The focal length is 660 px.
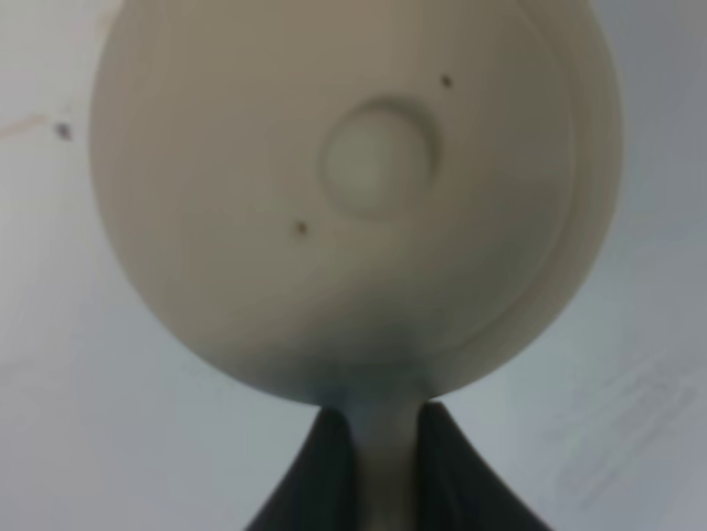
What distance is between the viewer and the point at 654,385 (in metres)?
0.251

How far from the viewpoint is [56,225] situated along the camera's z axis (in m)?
0.195

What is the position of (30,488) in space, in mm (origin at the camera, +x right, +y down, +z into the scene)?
(-101, 69, 211)

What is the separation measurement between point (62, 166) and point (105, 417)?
0.259 feet

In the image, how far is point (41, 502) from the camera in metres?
0.215

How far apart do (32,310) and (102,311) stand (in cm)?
1.9

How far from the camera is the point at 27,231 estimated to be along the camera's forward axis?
0.636ft

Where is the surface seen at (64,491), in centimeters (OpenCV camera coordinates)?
(-9.2, 7.1, 21.6)

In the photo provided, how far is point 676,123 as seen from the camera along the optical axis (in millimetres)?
226

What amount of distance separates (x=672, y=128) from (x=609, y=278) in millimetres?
54

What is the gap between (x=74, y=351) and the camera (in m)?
0.205

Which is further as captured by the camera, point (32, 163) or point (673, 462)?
point (673, 462)

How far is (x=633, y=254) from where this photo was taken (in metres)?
0.234

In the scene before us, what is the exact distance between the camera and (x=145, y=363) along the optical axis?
0.210 meters

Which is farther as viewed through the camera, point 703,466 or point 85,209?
point 703,466

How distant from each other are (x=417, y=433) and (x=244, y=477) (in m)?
0.143

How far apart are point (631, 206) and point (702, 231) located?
2.9cm

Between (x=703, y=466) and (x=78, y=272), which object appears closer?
(x=78, y=272)

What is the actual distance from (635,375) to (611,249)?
0.051m

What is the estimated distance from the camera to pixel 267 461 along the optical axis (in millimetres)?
232

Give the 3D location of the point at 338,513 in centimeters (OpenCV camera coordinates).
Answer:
(-0.2, 3.1, 8.6)
